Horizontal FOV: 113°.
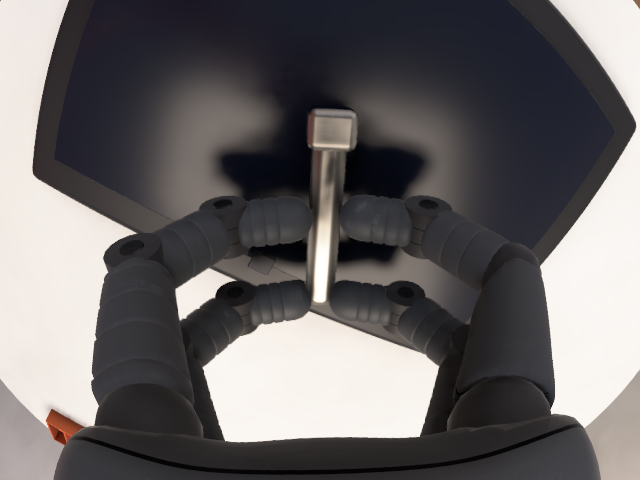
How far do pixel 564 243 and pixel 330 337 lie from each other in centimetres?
15.5

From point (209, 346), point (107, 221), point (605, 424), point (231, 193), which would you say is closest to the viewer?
point (209, 346)

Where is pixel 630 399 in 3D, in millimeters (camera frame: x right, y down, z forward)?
(1725, 886, 1036)

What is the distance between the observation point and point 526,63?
3.79 inches

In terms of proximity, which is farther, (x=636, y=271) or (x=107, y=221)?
(x=636, y=271)

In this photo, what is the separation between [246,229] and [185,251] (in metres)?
0.022

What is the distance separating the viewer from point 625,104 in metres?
0.101

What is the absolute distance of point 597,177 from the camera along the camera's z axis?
121 mm

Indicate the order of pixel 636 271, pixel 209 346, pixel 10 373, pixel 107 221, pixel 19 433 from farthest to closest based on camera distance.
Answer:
1. pixel 19 433
2. pixel 10 373
3. pixel 636 271
4. pixel 107 221
5. pixel 209 346

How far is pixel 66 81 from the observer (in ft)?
0.318

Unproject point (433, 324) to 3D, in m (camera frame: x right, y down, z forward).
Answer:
(0.040, 0.030, 0.106)

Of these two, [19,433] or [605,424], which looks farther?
[19,433]

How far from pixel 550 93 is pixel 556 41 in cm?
2.4

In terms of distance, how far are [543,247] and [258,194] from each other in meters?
0.145

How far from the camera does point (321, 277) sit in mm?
125

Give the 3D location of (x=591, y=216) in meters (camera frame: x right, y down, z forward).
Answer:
(0.164, -0.014, 0.147)

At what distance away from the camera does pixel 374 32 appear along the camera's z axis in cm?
9.5

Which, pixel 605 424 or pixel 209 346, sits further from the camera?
pixel 605 424

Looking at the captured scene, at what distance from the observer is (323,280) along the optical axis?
12.6cm

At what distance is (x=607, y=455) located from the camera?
979 millimetres

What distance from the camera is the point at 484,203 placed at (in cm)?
12.8

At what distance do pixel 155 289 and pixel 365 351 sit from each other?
0.517 ft

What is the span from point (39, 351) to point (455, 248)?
1.139ft
